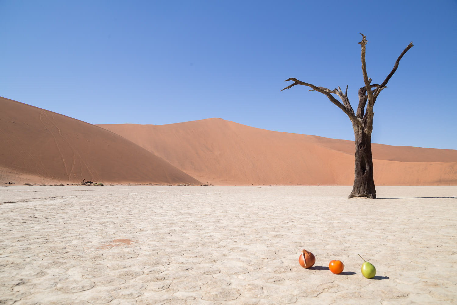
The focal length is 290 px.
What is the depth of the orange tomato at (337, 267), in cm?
308.4
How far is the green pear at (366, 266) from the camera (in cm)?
294.1
